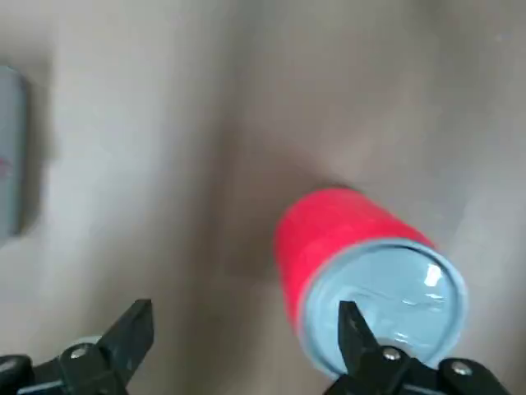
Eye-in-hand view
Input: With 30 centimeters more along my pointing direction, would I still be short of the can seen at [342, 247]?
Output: nope
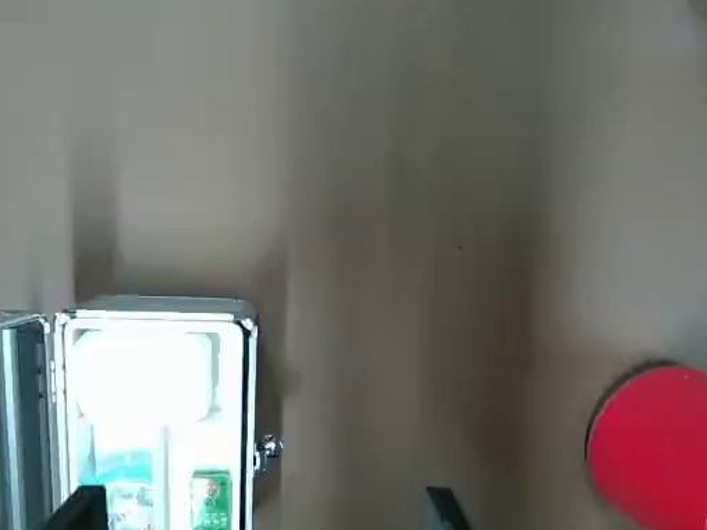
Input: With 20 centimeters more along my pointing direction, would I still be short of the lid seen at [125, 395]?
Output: yep
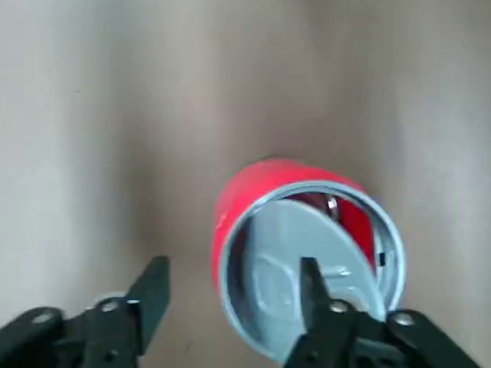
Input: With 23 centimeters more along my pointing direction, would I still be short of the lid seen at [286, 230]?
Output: nope
